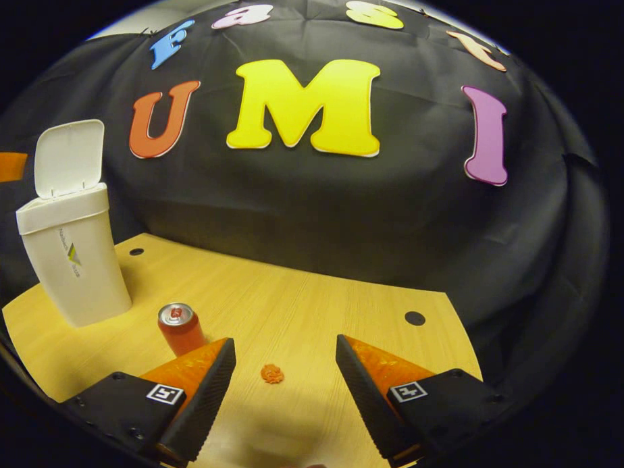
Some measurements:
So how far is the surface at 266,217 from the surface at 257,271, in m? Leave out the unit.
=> 0.177
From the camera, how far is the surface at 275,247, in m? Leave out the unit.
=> 0.586
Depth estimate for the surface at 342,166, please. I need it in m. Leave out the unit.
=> 0.452
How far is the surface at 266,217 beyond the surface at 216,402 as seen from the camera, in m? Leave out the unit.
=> 0.468
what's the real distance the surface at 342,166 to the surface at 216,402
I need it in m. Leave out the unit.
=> 0.481
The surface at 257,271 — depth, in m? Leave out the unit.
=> 0.581
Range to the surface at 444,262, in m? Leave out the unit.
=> 0.507
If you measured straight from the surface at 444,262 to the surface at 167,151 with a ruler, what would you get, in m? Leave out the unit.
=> 0.878
